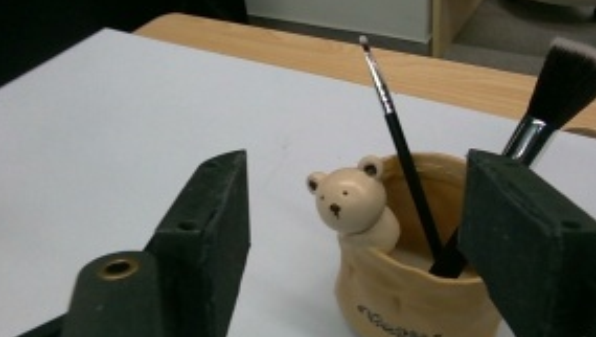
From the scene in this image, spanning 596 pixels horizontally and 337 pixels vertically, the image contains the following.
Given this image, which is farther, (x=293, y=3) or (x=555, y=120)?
(x=293, y=3)

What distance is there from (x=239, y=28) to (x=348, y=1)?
1.083 m

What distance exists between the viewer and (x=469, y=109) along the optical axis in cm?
34.9

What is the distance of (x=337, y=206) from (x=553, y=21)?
70.30 inches

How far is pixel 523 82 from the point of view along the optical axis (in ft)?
1.298

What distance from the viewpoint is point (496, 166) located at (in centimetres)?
9.1

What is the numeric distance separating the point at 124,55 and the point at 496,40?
1423mm

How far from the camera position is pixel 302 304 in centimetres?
25.0

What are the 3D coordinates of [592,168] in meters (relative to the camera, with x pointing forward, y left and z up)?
(0.284, -0.190, 0.000)

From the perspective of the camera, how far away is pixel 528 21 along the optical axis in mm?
1628

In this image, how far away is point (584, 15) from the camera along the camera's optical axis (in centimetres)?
159.6

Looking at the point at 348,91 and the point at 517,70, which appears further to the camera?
the point at 517,70

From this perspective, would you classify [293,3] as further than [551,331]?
Yes

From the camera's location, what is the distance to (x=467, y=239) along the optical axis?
0.101 metres

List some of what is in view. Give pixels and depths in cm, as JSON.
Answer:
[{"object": "pot", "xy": [415, 300], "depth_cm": 17.4}]

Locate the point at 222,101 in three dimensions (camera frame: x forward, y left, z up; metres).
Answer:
(0.414, 0.068, 0.061)

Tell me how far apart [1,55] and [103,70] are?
2.681 ft

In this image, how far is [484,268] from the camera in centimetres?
9.2
